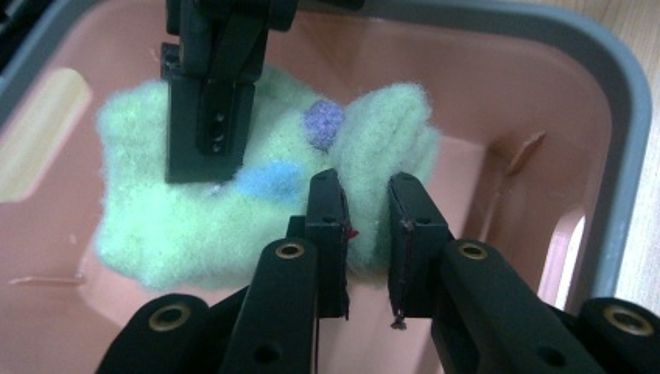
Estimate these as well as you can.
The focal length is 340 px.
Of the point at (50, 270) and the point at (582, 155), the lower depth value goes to the point at (582, 155).
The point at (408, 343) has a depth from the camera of 16 centimeters.
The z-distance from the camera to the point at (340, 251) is 8 centimeters.
